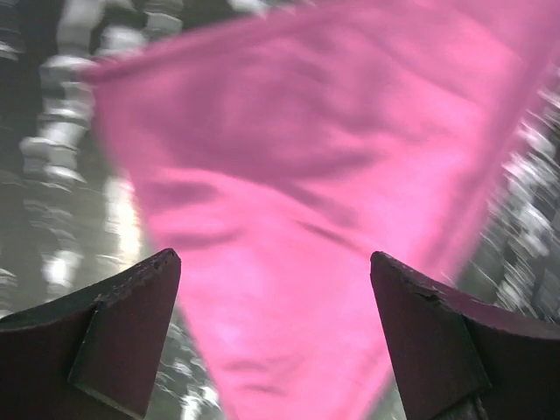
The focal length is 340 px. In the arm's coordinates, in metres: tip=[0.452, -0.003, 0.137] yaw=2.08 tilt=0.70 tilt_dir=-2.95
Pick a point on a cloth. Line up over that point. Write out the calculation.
Cloth: pixel (290, 146)
Going straight down, the gripper lands at: (238, 205)
Gap right in the picture: about 0.041 m
Gap up in the picture: about 0.046 m
Picture right, in the arm's axes = (cos(yaw), sin(yaw)) = (cos(2.08), sin(2.08)) = (-0.487, 0.873)
Picture up, in the arm's axes = (-sin(yaw), cos(yaw)) = (-0.873, -0.487)
Move = gap right * picture right + gap up * picture up = 0.041 * (-0.487, 0.873) + 0.046 * (-0.873, -0.487) = (-0.060, 0.013) m
Goal = tip + move = (0.452, -0.003) + (-0.060, 0.013) = (0.392, 0.010) m
Length of the move = sqrt((-0.060)^2 + 0.013^2) = 0.061 m
Lined up to begin with (within 0.02 m)? 0.061 >= 0.02, so no
